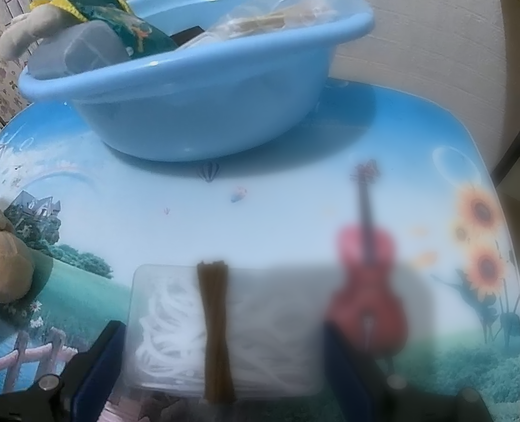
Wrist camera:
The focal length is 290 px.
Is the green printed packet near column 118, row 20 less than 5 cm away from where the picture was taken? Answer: No
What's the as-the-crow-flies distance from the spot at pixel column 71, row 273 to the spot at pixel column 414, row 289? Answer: My estimate is 20.1 cm.
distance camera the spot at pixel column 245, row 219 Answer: 16.5 cm, roughly.
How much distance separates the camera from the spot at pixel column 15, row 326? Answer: Roughly 12.3 cm.
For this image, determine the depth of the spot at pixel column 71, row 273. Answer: 14.6 cm.
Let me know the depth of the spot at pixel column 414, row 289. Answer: Maybe 13.7 cm.
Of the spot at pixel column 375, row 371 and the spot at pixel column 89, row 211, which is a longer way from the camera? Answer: The spot at pixel column 89, row 211 is more distant.
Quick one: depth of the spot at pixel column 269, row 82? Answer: I'd say 13.4 cm.
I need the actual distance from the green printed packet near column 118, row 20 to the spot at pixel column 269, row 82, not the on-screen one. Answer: Roughly 8.8 cm.
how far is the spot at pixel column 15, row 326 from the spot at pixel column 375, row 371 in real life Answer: Looks like 20.0 cm.
